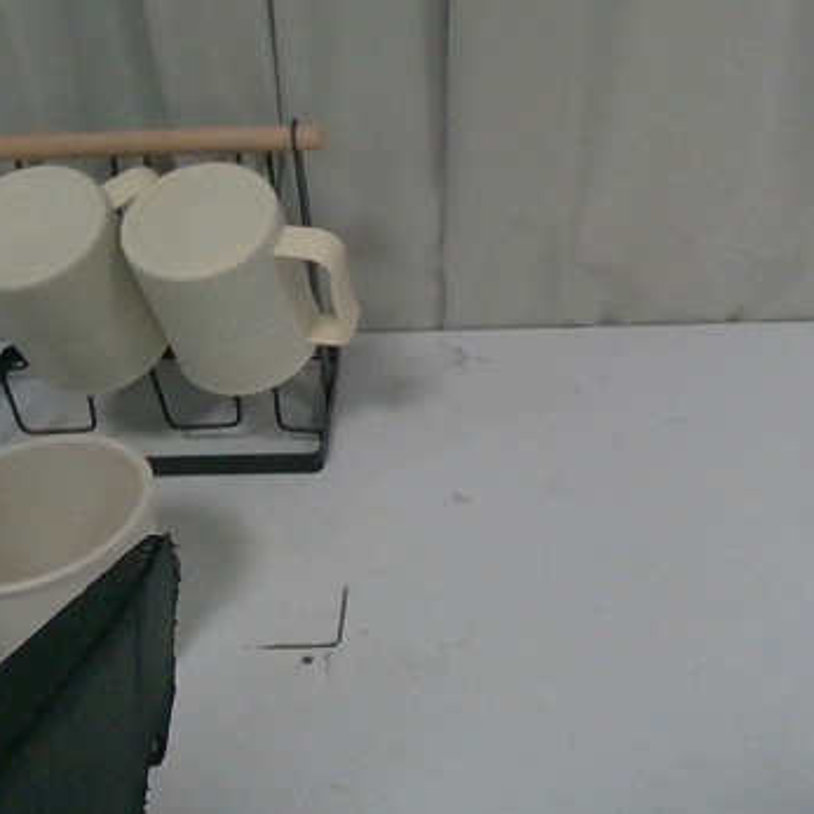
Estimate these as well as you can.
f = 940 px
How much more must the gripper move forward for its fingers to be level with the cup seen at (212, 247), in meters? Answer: Around 0.308 m forward.
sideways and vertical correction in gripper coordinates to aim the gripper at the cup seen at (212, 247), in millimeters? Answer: You'd move 114 mm to the left and 109 mm down.
